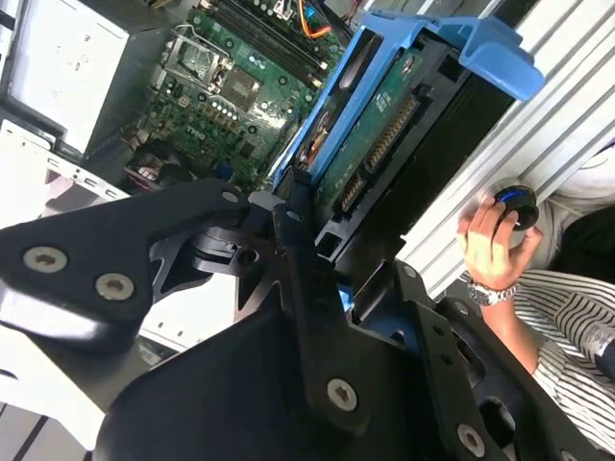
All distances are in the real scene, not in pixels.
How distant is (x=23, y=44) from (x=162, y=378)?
0.391m

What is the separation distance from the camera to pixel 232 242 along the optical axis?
0.374 ft

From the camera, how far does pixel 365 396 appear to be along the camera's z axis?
66 millimetres

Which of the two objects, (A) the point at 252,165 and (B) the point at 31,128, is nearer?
(B) the point at 31,128

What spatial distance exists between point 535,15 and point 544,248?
0.559 m

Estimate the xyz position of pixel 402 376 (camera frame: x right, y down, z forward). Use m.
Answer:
(0.021, 0.032, 0.082)

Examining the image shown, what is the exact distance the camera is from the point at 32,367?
0.063m

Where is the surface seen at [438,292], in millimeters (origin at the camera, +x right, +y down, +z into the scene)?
(234, 112, 668)

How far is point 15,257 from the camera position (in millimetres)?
62

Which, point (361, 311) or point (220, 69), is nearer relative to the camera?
point (361, 311)

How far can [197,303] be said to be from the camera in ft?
2.280

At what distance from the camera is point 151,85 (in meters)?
0.469

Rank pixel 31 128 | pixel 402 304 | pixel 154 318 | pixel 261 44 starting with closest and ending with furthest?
pixel 402 304 → pixel 31 128 → pixel 261 44 → pixel 154 318

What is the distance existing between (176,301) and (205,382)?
0.681 metres

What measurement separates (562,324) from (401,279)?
0.860 meters

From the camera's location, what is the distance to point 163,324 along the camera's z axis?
28.58 inches

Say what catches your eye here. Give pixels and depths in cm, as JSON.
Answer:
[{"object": "disk", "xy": [380, 109], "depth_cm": 12.7}]

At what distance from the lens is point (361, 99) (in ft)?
0.461
